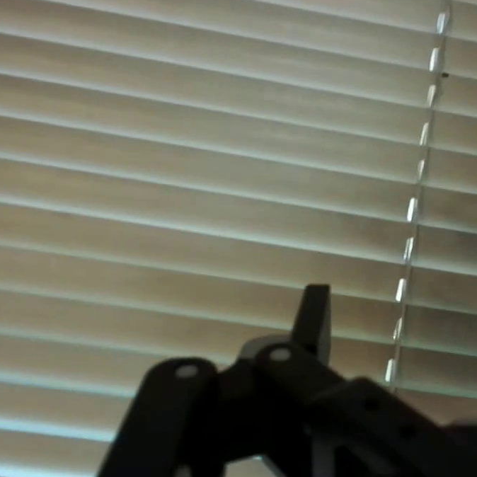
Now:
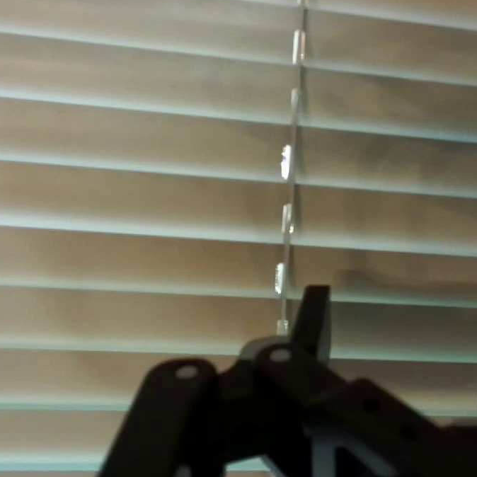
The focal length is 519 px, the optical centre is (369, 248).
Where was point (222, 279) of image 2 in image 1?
[361, 287]
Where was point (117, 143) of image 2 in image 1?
[302, 189]
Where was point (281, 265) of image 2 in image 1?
[402, 280]
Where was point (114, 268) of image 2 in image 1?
[290, 273]
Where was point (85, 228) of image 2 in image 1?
[275, 244]
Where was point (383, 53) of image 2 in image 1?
out of view
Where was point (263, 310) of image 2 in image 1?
[387, 312]
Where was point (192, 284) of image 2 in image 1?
[341, 289]
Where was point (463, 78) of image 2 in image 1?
out of view
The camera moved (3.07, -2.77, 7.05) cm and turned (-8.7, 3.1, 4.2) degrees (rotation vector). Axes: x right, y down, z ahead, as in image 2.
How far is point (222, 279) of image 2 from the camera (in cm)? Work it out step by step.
Same point in image 1: (361, 287)
Lens distortion: small
With the camera's turn undone = (361, 287) rotated by (8.7, -3.1, -4.2) degrees = (333, 210)
Shift in x = 333 − 222 = 111 px
Pixels from centre = 333 − 369 = -36 px
Depth = (focal length × move right − pixels from centre × move ahead) ÷ shift = (519 × 3.07 − (-36) × 7.05) ÷ 111 = (1593.33 − (-253.8)) ÷ 111 = 1847.13 ÷ 111 = 16.6 cm
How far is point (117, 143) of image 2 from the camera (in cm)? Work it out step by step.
Same point in image 1: (302, 189)
Lens distortion: small
With the camera's turn undone = (302, 189) rotated by (8.7, -3.1, -4.2) degrees = (264, 113)
Shift in x = 264 − 117 = 147 px
Pixels from centre = 264 − 369 = -105 px
Depth = (focal length × move right − pixels from centre × move ahead) ÷ shift = (519 × 3.07 − (-105) × 7.05) ÷ 147 = (1593.33 − (-740.25)) ÷ 147 = 2333.58 ÷ 147 = 15.9 cm
